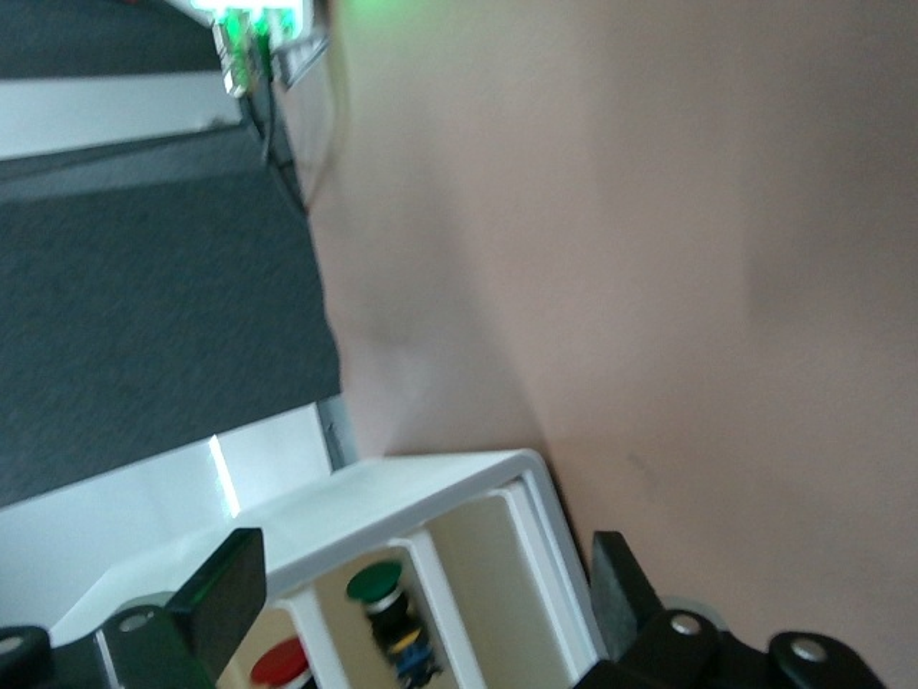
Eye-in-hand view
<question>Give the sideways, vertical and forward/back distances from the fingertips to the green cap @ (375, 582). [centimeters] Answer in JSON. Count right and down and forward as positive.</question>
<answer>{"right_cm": -4.7, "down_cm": 10.3, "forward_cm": 18.3}</answer>
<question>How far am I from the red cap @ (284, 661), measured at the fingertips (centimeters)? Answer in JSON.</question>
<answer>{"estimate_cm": 20.6}</answer>
